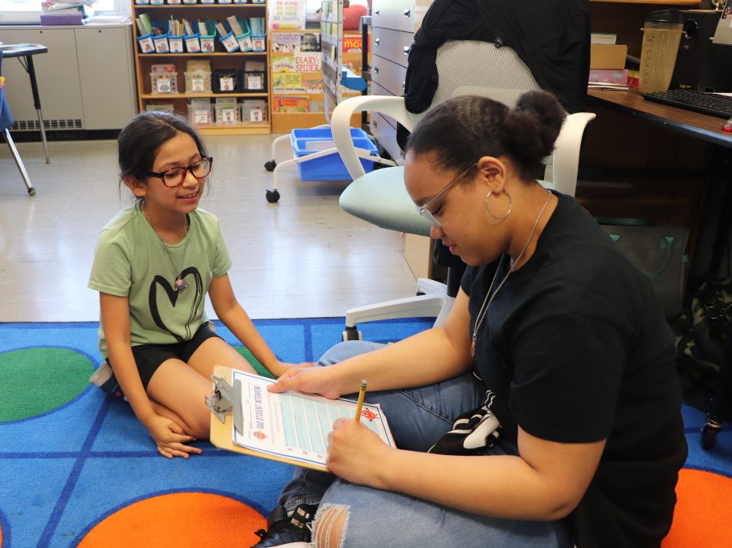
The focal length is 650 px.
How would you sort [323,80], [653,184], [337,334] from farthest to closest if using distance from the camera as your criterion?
[323,80], [653,184], [337,334]

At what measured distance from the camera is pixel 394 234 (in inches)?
115

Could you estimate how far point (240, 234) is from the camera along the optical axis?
286 centimetres

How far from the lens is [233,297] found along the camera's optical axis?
1630mm

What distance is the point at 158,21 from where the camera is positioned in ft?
16.1

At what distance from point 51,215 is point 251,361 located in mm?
1849

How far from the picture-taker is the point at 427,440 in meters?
1.13

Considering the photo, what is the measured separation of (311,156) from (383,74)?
611mm

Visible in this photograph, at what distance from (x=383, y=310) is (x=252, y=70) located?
3736 mm

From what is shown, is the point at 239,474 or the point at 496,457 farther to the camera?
the point at 239,474

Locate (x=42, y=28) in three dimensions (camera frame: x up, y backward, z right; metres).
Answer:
(1.73, -4.54, -2.28)

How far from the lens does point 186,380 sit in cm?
143

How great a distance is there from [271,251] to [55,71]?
3.04 metres

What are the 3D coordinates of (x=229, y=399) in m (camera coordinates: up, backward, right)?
(-0.21, -1.08, -0.23)

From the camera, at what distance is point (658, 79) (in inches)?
77.1

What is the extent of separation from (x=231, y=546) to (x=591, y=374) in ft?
2.43

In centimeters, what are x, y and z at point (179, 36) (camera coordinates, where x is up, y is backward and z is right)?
(176, -478, -138)

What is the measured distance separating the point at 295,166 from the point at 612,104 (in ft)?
8.73

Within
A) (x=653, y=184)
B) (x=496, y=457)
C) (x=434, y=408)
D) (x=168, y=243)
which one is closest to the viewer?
(x=496, y=457)

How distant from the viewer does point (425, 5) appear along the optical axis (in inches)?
101

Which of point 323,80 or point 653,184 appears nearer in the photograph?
point 653,184

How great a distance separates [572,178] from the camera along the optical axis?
146 centimetres

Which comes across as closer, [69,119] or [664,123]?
[664,123]
